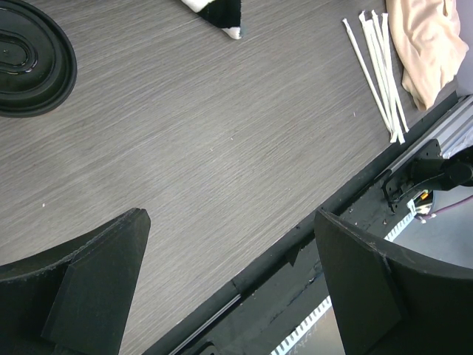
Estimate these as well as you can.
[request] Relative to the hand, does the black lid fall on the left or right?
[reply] left
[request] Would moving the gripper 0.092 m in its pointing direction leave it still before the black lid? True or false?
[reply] True
